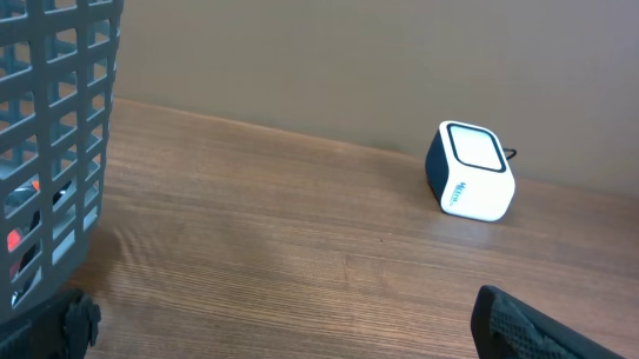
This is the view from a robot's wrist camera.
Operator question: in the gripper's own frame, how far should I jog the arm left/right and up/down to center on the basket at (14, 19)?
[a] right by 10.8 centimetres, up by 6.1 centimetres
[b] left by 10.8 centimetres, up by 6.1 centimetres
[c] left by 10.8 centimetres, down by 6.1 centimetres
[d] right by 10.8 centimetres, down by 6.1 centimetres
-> b
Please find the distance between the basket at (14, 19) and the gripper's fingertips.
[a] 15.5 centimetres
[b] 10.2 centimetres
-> a
